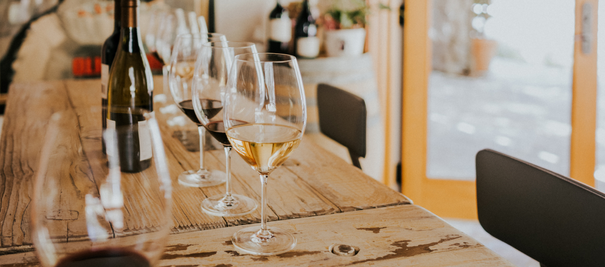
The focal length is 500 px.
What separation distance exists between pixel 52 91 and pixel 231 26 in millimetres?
1030

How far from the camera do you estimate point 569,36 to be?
2.26m

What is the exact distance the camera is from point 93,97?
1458mm

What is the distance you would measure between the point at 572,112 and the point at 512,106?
53 centimetres

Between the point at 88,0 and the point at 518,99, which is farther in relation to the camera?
the point at 518,99

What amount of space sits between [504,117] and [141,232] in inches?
109

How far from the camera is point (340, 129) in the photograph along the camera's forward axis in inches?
53.2

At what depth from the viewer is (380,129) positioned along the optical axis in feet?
7.01

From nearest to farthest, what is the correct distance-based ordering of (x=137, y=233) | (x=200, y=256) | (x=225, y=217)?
(x=137, y=233)
(x=200, y=256)
(x=225, y=217)

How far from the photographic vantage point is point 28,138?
103 cm

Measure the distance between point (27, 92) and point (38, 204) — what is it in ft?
4.44

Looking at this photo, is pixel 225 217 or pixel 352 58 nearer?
pixel 225 217

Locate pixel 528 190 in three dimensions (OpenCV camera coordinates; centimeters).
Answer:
(33, 8, 73)

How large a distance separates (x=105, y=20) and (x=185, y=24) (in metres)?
1.05

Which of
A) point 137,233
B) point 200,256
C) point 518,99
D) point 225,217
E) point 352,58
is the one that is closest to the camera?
point 137,233

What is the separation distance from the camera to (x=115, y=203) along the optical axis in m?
0.36

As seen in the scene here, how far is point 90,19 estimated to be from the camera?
7.22 ft

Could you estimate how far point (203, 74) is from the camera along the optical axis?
26.1 inches

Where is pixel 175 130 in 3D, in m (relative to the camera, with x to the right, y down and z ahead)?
(-0.28, -0.01, 1.11)

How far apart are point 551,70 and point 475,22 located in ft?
1.38

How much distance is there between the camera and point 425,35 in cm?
243

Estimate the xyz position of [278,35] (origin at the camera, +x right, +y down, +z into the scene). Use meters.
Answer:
(-0.10, -0.42, 2.14)

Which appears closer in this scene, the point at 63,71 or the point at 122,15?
the point at 122,15
